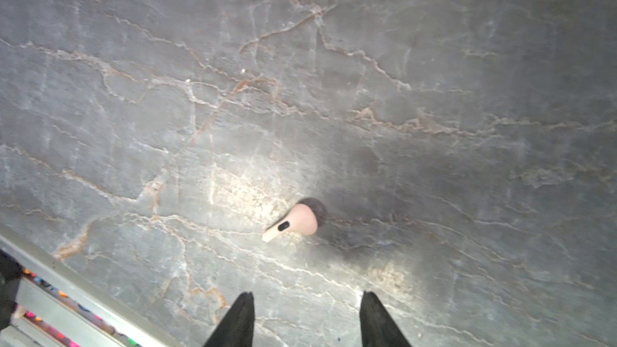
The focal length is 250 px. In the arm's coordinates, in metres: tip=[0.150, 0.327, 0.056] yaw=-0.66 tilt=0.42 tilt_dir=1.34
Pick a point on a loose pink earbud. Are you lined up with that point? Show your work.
Loose pink earbud: at (296, 224)
Going straight down, the gripper lands at: (321, 254)
Error right in the picture ≈ -0.014 m
Error up in the picture ≈ 0.017 m
Picture right, in the arm's axes = (cos(yaw), sin(yaw)) = (cos(-0.66), sin(-0.66)) = (0.790, -0.613)
Picture up, in the arm's axes = (-sin(yaw), cos(yaw)) = (0.613, 0.790)
Move = error right × picture right + error up × picture up = -0.014 × (0.790, -0.613) + 0.017 × (0.613, 0.790) = (-0.001, 0.022) m
Goal = tip + move = (0.150, 0.327) + (-0.001, 0.022) = (0.149, 0.349) m
Length of the move = √((-0.001)² + 0.022²) = 0.022 m
Lined up (within 0.02 m)? 0.022 ≥ 0.02, so no
